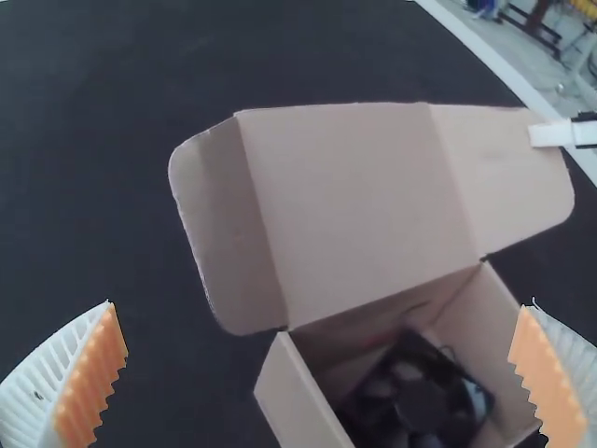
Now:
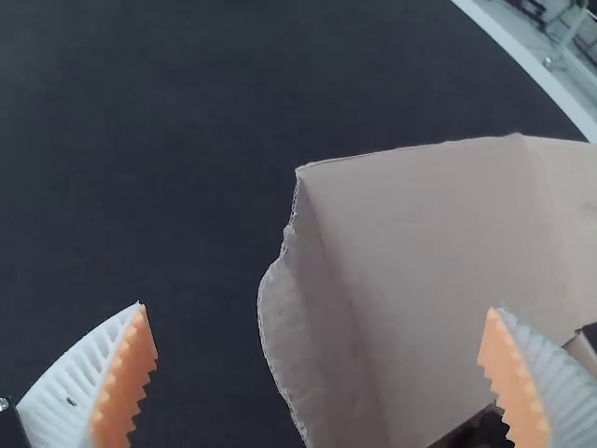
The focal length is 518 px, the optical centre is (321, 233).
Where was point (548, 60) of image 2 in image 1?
[561, 86]
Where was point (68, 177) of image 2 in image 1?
[95, 148]
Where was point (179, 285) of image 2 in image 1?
[174, 224]
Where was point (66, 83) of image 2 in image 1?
[96, 81]
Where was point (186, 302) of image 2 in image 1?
[177, 236]
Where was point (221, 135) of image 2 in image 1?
[217, 123]
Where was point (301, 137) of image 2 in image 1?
hidden
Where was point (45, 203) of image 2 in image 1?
[76, 164]
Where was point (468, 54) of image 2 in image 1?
[446, 67]
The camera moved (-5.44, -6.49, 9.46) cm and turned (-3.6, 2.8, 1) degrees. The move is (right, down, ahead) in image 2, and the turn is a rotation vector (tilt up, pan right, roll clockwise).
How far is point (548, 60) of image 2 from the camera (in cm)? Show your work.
In image 1: (561, 86)
Lens distortion: too large to triangulate
Estimated depth ≈ 331.1 cm
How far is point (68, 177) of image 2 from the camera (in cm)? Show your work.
In image 1: (95, 148)
Lens distortion: too large to triangulate
Estimated depth ≈ 34.2 cm
